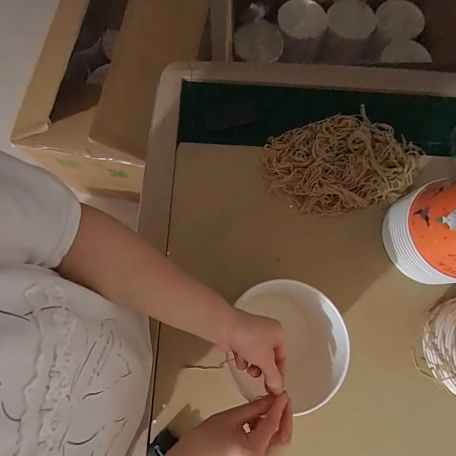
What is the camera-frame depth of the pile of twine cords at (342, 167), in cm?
58.5
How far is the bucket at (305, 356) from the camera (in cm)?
46.3
